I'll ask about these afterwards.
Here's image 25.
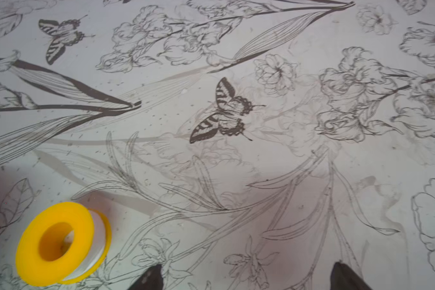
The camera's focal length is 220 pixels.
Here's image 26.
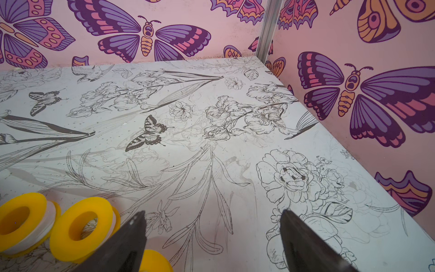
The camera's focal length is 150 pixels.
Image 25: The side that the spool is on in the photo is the left.
